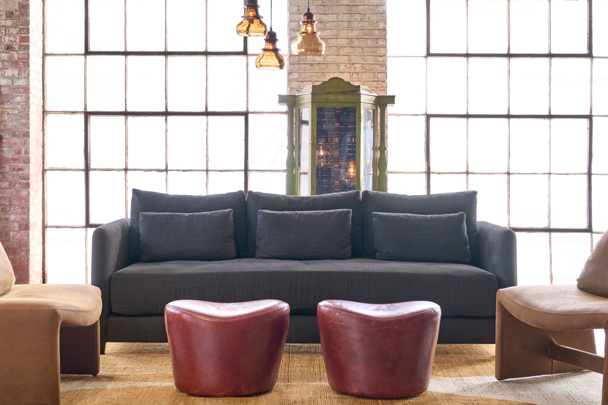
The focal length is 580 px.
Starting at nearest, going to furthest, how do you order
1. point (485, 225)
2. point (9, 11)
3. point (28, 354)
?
point (28, 354) → point (485, 225) → point (9, 11)

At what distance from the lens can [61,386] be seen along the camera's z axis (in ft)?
9.75

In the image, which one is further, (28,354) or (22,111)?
(22,111)

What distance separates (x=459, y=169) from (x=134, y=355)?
3626mm

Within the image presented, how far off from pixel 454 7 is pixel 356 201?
2.68 m

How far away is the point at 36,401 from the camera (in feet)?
8.65

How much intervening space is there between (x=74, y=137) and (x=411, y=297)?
157 inches

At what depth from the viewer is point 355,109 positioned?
495 cm

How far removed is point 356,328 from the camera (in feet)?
9.03

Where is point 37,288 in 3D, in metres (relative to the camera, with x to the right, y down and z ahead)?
(-1.39, 0.45, 3.05)

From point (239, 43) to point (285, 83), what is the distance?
2.06 feet

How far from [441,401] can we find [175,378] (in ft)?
4.25

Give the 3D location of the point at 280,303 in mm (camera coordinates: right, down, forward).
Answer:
(-118, 504, 2913)

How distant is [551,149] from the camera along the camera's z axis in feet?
18.7

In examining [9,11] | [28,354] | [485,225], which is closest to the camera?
[28,354]

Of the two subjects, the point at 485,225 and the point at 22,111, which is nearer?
the point at 485,225

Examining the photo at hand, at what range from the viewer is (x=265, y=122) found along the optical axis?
5790mm

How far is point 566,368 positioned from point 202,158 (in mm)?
3850

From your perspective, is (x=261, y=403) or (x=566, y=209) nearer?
(x=261, y=403)

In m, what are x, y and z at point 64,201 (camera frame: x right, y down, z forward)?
(-2.43, -0.01, 5.92)

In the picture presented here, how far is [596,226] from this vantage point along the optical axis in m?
5.74

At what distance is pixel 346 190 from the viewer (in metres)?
4.99

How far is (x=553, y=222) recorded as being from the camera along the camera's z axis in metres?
5.76
